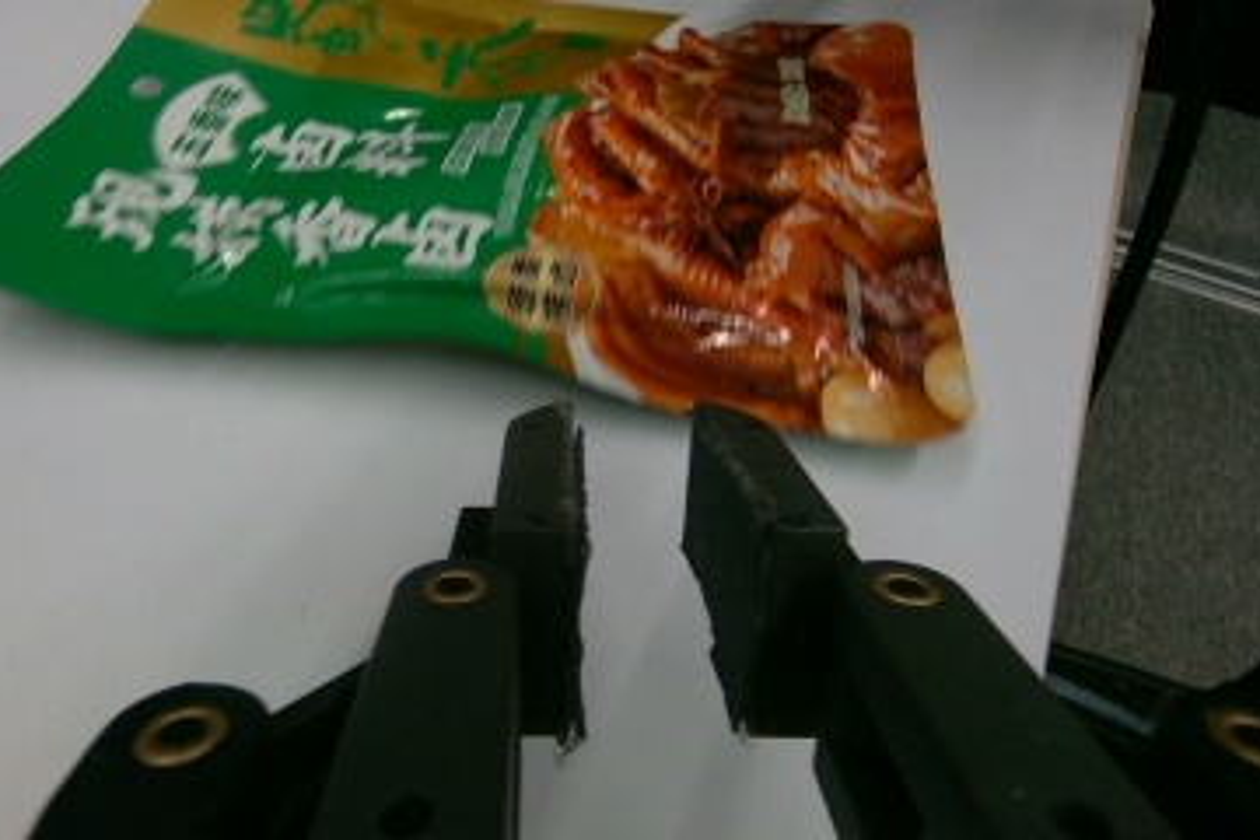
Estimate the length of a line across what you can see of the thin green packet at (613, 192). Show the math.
Actual span ~ 22.9 cm
Edges: (67, 110), (939, 242)
Span in pixels = sqrt((939 - 67)**2 + (242 - 110)**2) = 882 px
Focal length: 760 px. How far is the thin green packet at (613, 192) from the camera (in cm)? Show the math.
Depth = focal length * actual span / span in pixels = 760 * 22.9 / 882 = 19.7 cm
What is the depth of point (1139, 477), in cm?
90.3
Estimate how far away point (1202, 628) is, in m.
0.81
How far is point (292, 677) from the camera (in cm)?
13.5
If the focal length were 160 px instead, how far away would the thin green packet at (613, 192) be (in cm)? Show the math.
Depth = focal length * actual span / span in pixels = 160 * 22.9 / 882 = 4.2 cm
